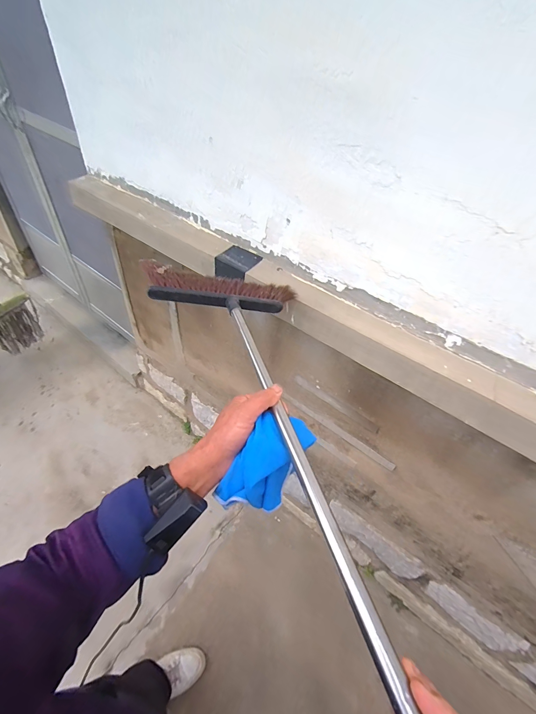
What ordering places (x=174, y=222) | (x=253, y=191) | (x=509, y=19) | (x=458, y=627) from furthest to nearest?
1. (x=458, y=627)
2. (x=174, y=222)
3. (x=253, y=191)
4. (x=509, y=19)

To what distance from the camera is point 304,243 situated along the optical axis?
27.48 inches

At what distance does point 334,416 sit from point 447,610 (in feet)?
2.780

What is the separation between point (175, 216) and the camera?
0.921 m

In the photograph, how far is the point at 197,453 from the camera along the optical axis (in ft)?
1.280

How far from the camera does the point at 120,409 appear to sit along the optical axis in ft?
5.790

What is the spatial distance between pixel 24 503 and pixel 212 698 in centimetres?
107.7

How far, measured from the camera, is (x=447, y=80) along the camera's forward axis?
42.5 centimetres

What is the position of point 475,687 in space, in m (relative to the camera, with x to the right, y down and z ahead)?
(0.734, 1.171, 1.129)

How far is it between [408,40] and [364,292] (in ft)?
1.232

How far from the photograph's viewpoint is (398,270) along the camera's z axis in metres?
0.602

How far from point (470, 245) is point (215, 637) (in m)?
1.452

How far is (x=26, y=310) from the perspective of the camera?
1892mm

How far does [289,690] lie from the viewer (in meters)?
1.066

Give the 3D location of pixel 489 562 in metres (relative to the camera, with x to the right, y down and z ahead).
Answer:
(0.627, 0.581, 0.902)

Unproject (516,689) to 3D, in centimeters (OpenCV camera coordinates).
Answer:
(84.5, 113.2, 108.3)

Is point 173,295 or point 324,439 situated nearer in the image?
point 173,295

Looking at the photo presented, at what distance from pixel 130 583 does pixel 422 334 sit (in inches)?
24.38

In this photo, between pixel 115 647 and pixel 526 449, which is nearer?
pixel 526 449

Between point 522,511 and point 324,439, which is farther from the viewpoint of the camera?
point 324,439

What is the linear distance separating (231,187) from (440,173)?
1.499 ft

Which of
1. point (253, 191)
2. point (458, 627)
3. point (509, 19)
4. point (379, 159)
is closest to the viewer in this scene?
point (509, 19)

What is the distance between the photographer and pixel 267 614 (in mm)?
1211
